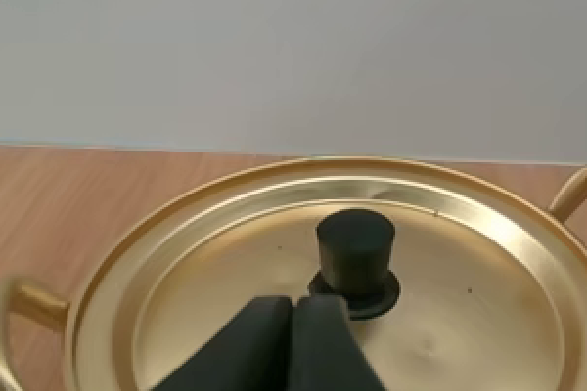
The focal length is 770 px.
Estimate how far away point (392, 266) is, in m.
0.245
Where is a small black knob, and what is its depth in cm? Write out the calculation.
Pixel: (355, 235)
Endpoints: (354, 210), (354, 317)
Span in pixels = 317 - 210 = 107 px
True span ≈ 3.1 cm
Depth = focal length * true span / span in pixels = 770 * 3.1 / 107 = 22.3 cm
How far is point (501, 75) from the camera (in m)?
0.420
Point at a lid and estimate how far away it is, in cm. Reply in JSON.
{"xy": [497, 341], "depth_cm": 22.2}
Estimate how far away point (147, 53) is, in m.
0.418
